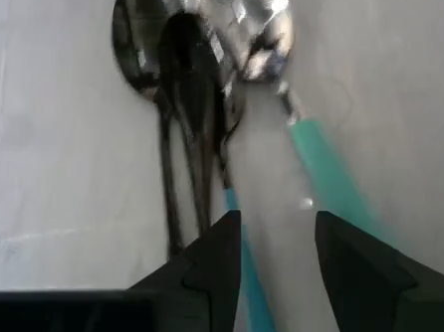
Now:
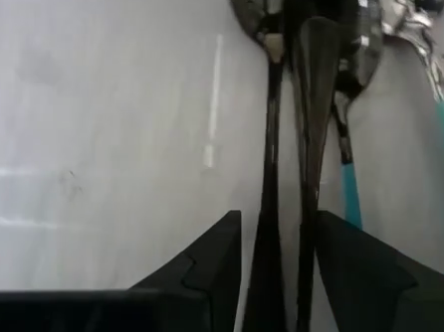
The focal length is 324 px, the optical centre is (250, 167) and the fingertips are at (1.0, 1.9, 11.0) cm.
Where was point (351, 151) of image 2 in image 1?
[232, 177]
